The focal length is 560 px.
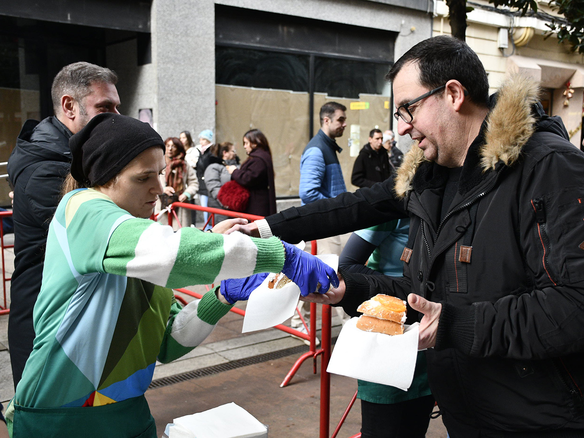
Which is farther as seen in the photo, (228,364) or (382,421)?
(228,364)

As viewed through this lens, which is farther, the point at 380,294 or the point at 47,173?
the point at 47,173

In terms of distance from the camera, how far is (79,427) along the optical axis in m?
1.90

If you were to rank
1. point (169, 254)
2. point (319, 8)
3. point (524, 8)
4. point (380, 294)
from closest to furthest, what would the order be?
point (169, 254), point (380, 294), point (524, 8), point (319, 8)

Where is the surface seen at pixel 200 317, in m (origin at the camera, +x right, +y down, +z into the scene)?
(-0.37, 0.40, 2.27)

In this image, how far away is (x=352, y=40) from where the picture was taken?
12.7m

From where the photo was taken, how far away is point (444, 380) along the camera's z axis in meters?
2.01

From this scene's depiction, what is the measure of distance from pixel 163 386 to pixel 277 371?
981 millimetres

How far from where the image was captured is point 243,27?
36.1 feet

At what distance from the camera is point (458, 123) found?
207 centimetres

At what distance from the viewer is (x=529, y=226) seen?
5.69 feet

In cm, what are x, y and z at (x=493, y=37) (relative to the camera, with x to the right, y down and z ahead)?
(553, -499, 1532)

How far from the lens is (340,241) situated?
5.84m

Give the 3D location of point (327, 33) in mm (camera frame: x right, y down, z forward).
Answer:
(766, -4060, 12271)

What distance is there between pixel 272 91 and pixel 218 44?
1.53m

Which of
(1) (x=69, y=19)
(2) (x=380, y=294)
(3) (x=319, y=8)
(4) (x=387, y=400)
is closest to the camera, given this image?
(2) (x=380, y=294)

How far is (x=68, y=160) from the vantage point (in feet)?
9.88

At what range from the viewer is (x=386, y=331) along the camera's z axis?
184 cm

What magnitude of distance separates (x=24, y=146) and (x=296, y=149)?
9447 millimetres

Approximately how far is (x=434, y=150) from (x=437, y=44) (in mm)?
387

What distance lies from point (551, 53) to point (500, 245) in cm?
1780

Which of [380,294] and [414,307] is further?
[380,294]

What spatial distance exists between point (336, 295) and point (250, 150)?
18.1ft
